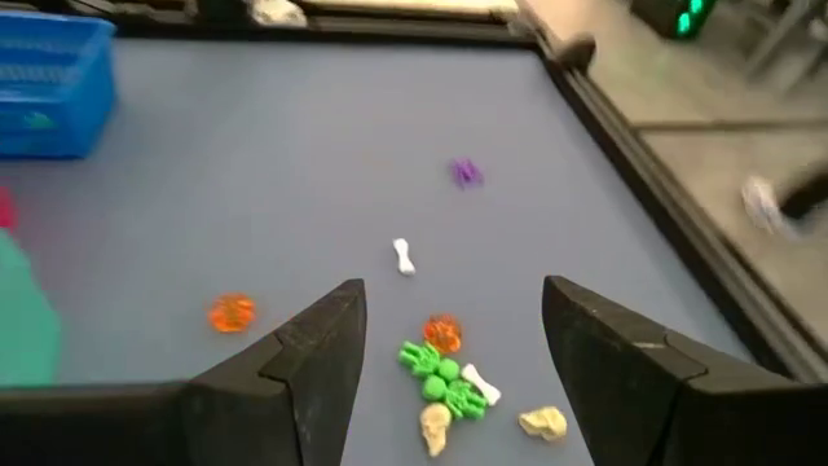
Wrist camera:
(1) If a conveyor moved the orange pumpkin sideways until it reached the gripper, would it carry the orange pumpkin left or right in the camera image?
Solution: right
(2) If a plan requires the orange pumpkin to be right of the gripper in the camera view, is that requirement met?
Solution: no
